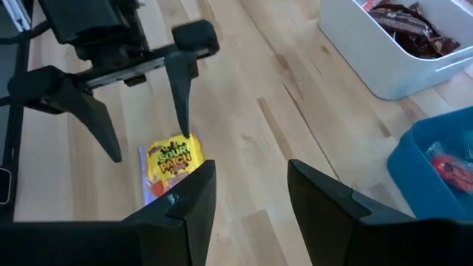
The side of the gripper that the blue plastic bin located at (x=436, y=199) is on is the right.
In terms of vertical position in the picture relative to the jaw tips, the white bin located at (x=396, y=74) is further up.
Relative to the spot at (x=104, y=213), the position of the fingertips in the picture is higher.
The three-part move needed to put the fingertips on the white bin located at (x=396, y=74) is 16.8 cm right, 2.2 cm up and 17.6 cm forward.
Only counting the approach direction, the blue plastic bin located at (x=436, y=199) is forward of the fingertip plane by 7.5 cm.
